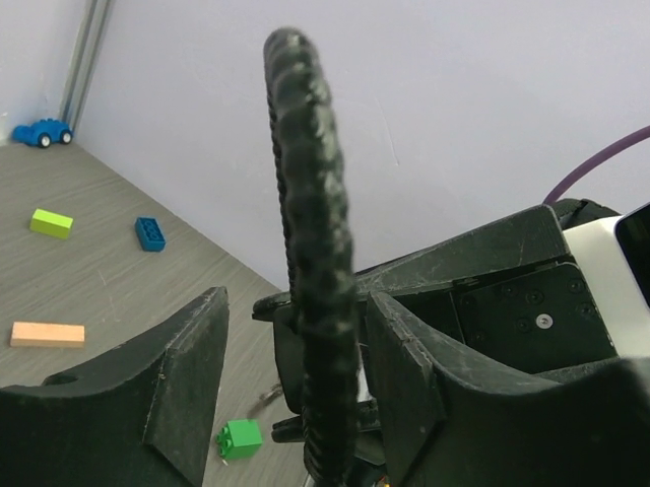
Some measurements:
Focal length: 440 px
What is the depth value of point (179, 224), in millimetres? about 815 millimetres
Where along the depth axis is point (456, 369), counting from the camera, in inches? about 3.2 inches
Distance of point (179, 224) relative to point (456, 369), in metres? about 0.795 metres
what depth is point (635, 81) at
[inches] about 23.6 inches
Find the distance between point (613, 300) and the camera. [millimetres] about 176 millimetres
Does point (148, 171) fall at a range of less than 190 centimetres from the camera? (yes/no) yes
